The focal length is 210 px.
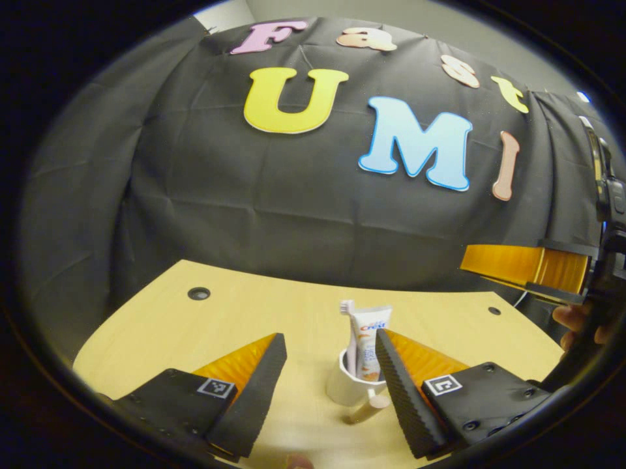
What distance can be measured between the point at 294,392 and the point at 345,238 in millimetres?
528

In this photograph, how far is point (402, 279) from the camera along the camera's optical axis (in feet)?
2.240

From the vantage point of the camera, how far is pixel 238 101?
577 millimetres

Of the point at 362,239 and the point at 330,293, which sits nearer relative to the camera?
the point at 330,293

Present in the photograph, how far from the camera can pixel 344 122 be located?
583mm

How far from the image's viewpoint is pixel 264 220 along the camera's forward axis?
67.0 cm

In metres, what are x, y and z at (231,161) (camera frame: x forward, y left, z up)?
(0.627, 0.278, 0.280)

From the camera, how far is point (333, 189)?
2.090ft

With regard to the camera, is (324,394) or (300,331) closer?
(324,394)

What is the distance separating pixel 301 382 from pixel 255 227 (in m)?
0.545

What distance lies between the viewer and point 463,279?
662 mm

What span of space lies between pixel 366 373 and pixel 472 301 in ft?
2.014

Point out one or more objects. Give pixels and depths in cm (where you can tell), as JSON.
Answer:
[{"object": "wooden desktop", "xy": [232, 326], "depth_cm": 35.1}, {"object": "toothpaste tube", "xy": [370, 342]}, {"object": "white cup", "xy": [344, 387], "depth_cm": 18.3}, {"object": "toothbrush", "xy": [347, 307], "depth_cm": 22.6}]

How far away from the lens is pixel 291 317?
42.0 cm

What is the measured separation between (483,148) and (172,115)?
1.231 m

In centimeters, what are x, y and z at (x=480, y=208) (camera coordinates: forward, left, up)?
(58.2, -61.5, 11.6)

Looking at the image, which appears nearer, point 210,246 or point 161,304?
point 161,304

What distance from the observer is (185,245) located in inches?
27.26
